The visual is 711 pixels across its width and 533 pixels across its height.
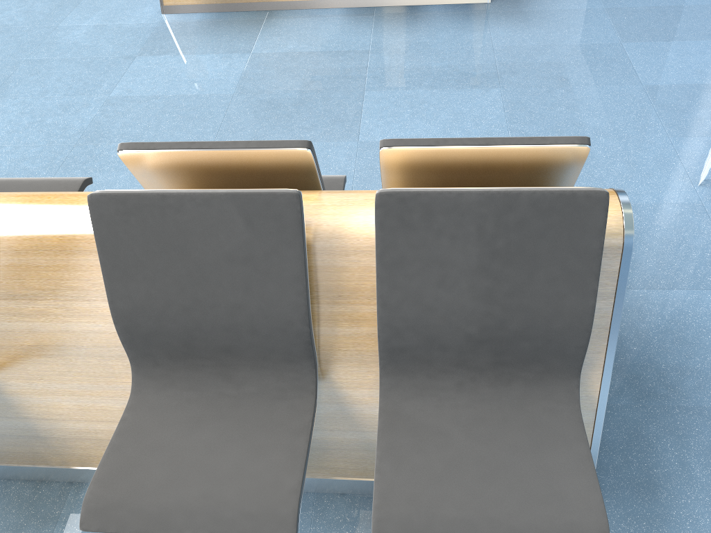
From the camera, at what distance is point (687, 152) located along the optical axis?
2.82 metres

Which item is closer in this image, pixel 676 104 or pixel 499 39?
pixel 676 104

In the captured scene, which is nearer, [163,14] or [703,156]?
[703,156]

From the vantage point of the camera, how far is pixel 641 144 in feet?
9.47

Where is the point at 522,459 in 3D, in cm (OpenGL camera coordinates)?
(38, -44, -140)

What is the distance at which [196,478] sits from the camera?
1407 millimetres

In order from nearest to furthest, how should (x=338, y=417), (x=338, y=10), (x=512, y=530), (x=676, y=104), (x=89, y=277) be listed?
(x=512, y=530)
(x=89, y=277)
(x=338, y=417)
(x=676, y=104)
(x=338, y=10)

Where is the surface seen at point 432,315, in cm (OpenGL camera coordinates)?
(18, -11, -142)

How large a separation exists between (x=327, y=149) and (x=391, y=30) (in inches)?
52.4

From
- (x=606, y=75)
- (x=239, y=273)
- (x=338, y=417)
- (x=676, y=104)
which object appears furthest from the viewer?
(x=606, y=75)

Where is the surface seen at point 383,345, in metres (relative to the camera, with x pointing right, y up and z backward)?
(0.07, -0.19, -1.49)

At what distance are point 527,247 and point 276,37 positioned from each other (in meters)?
3.11

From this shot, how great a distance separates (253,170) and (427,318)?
22.9 inches

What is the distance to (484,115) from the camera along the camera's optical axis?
3147 mm

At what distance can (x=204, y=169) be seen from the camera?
62.2 inches

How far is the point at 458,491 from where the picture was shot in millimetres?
1347

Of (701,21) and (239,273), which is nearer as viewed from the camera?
(239,273)

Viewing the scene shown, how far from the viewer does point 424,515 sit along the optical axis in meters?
1.31

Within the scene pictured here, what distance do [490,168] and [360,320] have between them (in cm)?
49

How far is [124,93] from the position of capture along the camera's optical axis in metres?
3.56

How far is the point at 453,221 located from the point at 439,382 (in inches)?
17.4

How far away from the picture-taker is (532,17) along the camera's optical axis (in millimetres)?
3921

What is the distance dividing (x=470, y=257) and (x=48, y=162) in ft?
8.38
